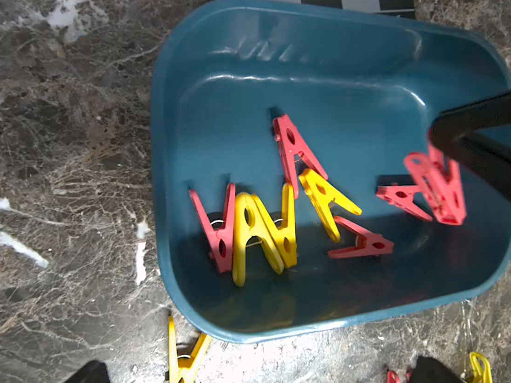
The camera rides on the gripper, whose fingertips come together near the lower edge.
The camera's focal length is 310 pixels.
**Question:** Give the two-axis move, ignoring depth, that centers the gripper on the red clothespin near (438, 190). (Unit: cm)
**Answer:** 10.5 cm to the right, 0.9 cm up

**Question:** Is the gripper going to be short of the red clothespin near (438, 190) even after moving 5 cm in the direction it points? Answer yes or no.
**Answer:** yes

